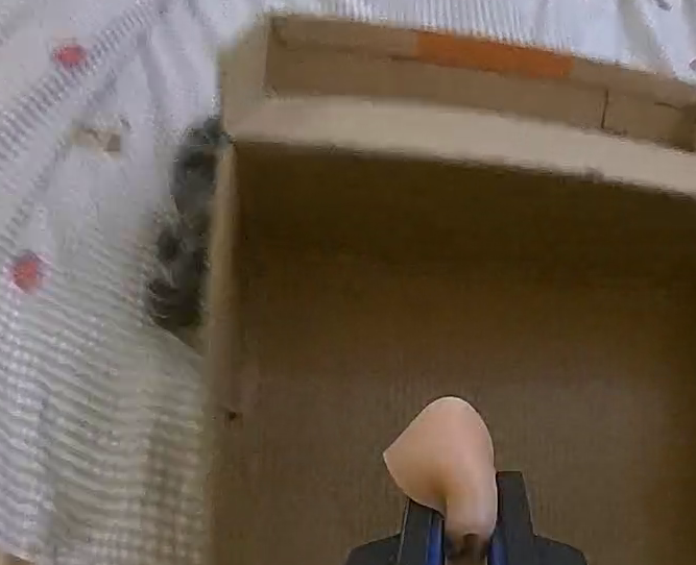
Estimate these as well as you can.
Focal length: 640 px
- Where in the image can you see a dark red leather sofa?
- Not in view
- how far the open cardboard box at pixel (545, 196) from the surface at (551, 141)
No need to be exact.
- Approx. 3 cm
